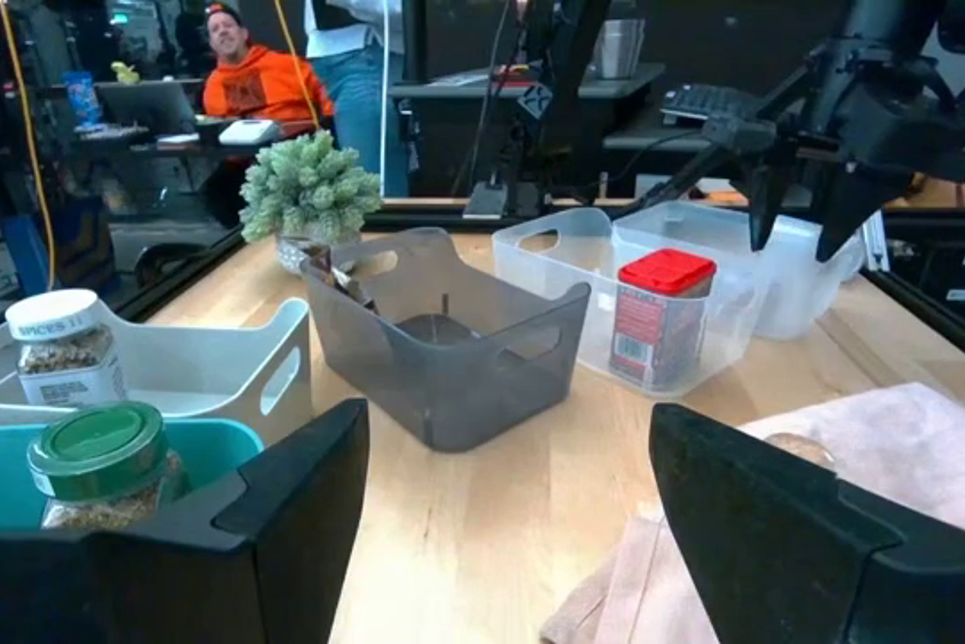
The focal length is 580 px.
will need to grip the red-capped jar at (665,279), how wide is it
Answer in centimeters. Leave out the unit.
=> 5.7
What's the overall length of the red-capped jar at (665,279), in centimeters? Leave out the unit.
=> 10.3
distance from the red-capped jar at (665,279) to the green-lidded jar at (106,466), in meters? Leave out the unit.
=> 0.340
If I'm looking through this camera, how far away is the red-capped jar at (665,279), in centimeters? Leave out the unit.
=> 39.2
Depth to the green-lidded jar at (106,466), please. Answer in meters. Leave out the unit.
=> 0.197
